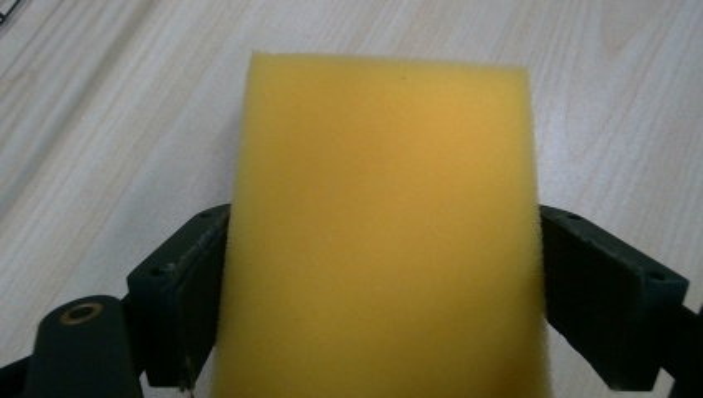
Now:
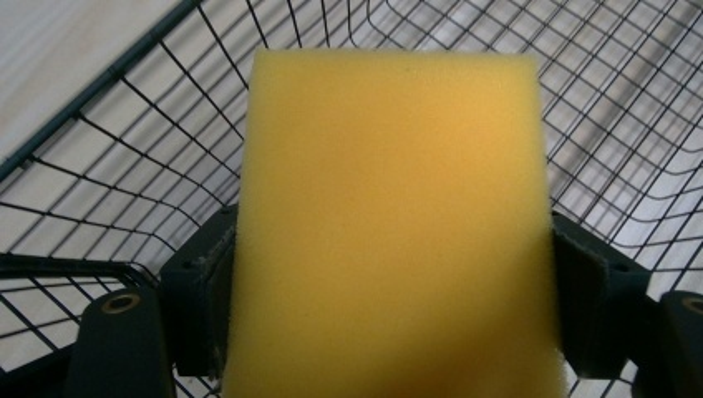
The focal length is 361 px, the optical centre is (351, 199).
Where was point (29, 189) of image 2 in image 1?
out of view
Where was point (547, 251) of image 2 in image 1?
on the gripper
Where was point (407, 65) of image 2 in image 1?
moved
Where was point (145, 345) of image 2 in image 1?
on the gripper
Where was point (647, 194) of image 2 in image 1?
out of view
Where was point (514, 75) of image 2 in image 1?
moved
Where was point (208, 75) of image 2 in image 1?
out of view
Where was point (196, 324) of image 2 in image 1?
on the gripper
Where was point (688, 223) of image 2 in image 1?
out of view
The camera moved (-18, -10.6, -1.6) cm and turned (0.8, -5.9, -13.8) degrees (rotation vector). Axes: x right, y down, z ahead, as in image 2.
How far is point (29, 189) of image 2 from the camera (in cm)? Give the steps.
In image 1: out of view, so can't triangulate
Depth by eye ~ 15.5 cm
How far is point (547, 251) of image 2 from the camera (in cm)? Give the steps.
In image 1: it moves with the camera, so can't triangulate
Depth by eye ~ 7.5 cm
